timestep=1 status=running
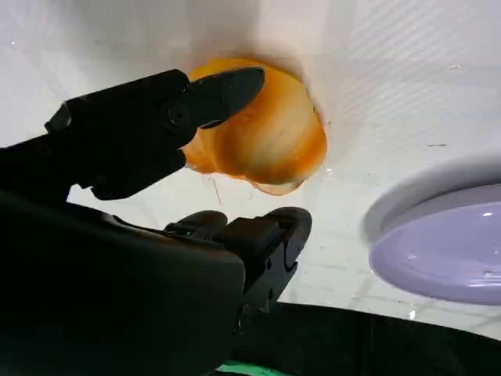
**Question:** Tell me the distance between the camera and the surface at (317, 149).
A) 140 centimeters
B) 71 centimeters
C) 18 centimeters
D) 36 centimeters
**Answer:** C)

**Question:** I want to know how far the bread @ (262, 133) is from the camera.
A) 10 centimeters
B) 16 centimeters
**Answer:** B)

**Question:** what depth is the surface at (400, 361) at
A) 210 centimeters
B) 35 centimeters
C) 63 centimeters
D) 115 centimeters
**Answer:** C)

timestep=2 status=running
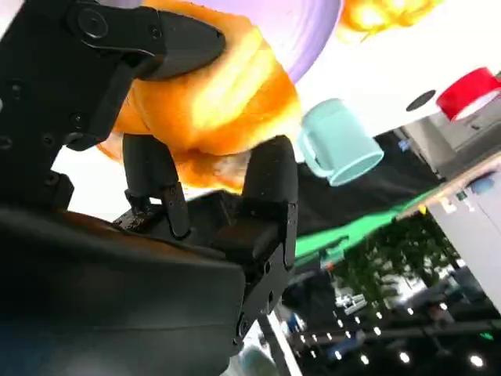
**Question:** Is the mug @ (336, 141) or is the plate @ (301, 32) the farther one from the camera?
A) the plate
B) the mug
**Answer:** B)

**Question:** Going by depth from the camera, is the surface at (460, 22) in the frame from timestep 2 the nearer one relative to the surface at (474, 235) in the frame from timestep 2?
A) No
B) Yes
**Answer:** B)

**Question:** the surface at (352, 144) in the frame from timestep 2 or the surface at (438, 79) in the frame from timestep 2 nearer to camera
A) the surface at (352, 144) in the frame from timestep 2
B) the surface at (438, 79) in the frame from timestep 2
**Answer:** A)

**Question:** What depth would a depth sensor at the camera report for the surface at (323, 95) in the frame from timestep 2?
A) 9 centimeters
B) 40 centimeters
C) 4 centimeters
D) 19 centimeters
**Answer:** B)

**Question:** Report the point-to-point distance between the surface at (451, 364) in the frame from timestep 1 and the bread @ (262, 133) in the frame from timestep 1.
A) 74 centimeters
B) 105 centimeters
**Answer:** A)

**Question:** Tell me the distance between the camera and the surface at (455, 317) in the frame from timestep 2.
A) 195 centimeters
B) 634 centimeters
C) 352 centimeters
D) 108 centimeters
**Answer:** C)

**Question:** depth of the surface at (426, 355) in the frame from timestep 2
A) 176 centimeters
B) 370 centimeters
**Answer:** B)

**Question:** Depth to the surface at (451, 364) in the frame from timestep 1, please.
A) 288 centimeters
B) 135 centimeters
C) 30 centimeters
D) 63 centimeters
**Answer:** D)

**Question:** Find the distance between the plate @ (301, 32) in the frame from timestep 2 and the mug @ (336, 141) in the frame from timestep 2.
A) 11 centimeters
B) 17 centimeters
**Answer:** B)

